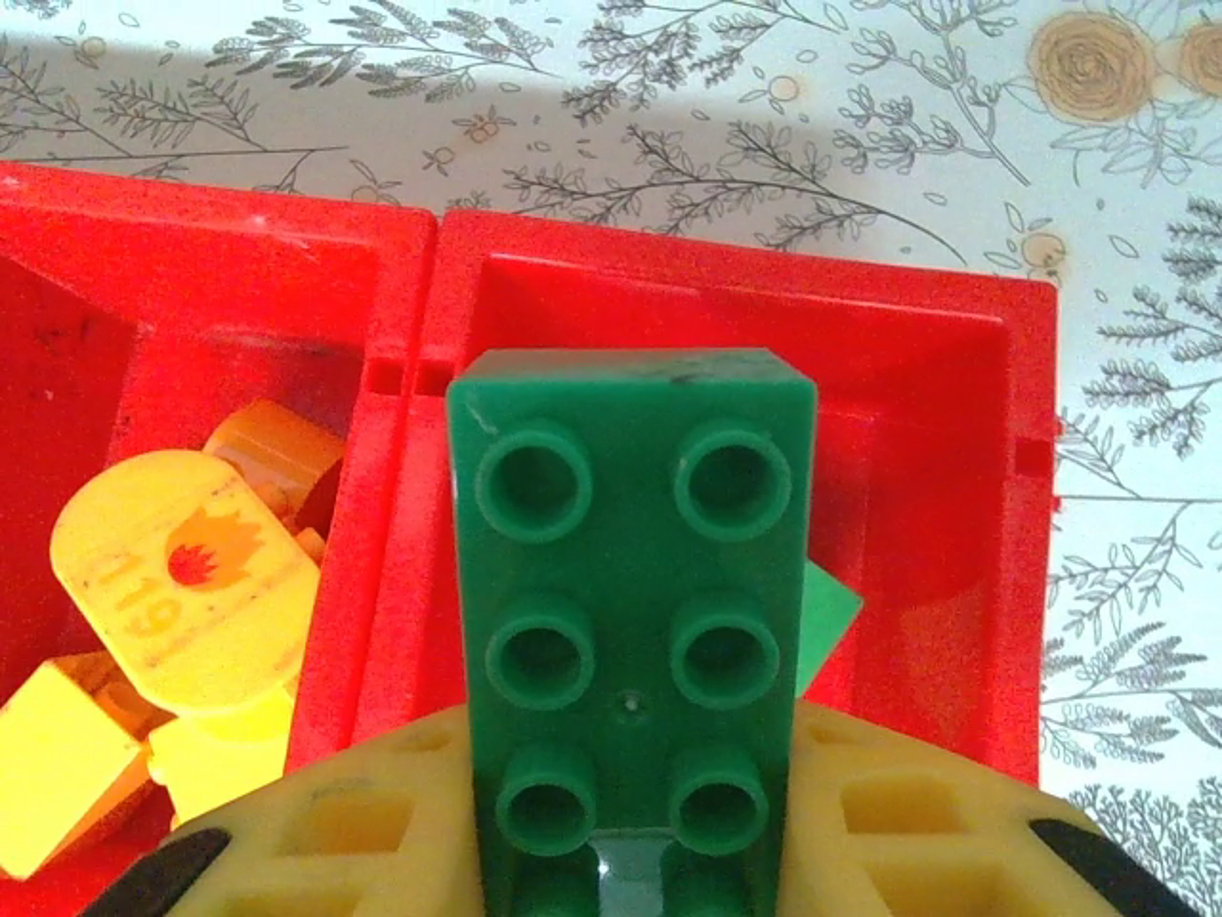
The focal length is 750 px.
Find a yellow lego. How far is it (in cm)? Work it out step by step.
Position in the image: (73, 725)
Endpoints: (84, 656), (84, 841)
Apparent size = 841 - 656 = 185 px
Physical size: about 4.4 cm
Depth = focal length * physical size / apparent size = 750 * 4.4 / 185 = 17.8 cm
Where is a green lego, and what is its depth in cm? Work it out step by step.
Position in the image: (634, 482)
Endpoints: (464, 633), (797, 633)
Apparent size = 797 - 464 = 333 px
Physical size: about 3.0 cm
Depth = focal length * physical size / apparent size = 750 * 3.0 / 333 = 6.8 cm
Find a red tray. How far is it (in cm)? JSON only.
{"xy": [163, 304], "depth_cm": 19.6}
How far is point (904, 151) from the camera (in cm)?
23.1
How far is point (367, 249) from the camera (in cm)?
14.5
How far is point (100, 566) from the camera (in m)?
0.15
